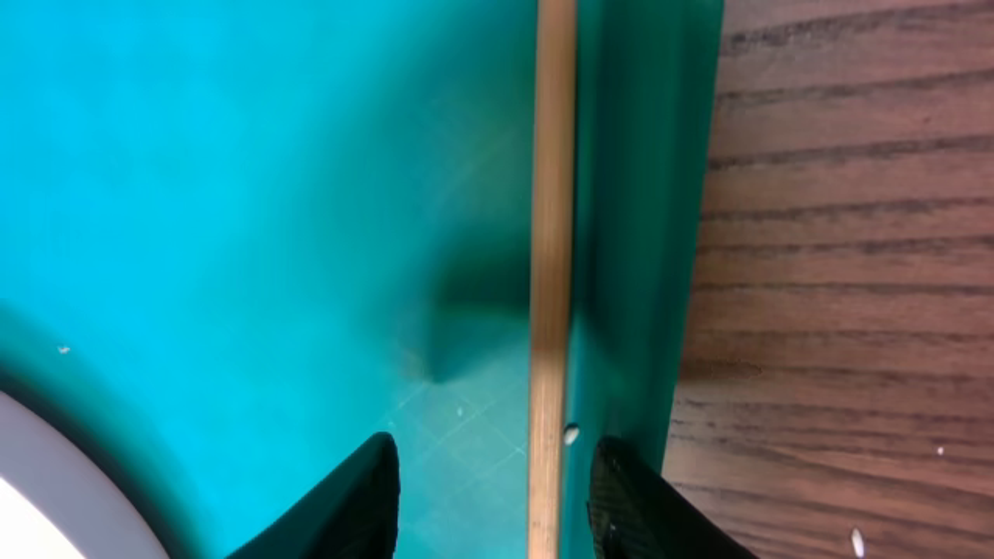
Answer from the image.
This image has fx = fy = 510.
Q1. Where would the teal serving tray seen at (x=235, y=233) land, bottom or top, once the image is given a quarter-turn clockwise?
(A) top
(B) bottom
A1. A

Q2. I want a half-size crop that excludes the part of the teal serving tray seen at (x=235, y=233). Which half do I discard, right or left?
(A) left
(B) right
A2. A

